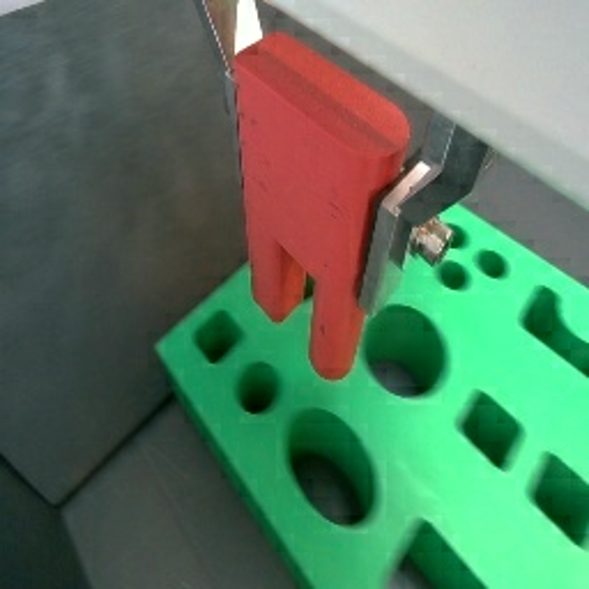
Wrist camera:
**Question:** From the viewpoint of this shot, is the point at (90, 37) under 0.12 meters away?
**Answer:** no

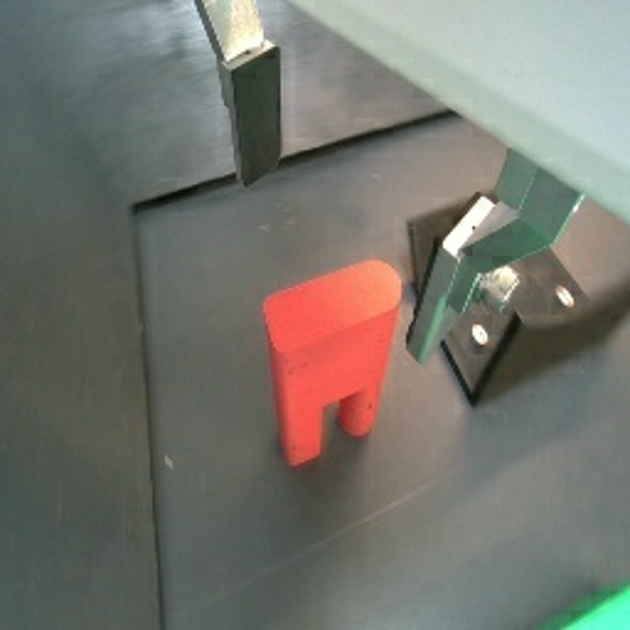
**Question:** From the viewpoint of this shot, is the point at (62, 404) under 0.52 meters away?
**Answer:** yes

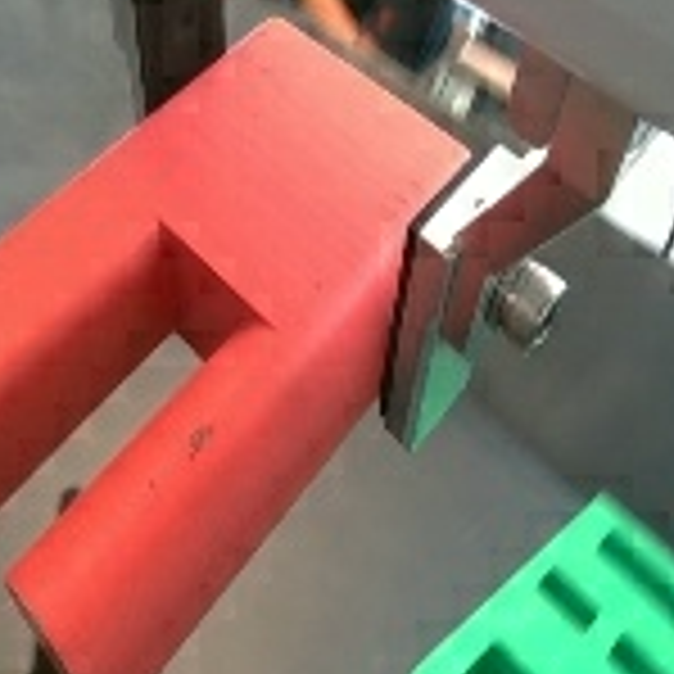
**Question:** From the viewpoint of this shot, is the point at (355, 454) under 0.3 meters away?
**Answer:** no

